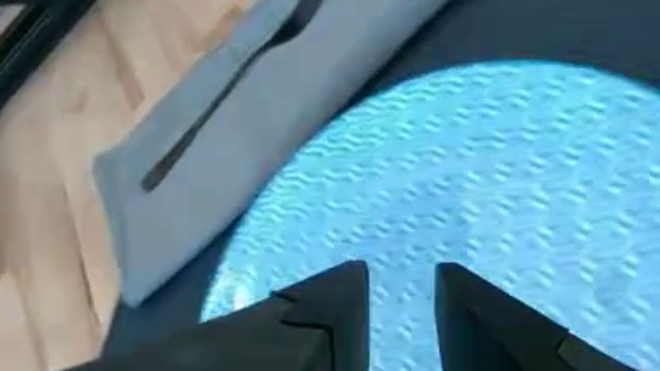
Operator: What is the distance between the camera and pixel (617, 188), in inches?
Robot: 6.6 inches
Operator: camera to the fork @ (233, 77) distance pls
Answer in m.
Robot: 0.334 meters
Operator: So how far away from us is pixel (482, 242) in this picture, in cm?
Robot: 18.8 centimeters
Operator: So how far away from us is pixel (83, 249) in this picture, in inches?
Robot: 14.3 inches
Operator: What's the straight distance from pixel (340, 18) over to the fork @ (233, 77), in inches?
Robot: 2.9 inches
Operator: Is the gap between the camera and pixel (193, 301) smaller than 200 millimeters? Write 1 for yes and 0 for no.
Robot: 0
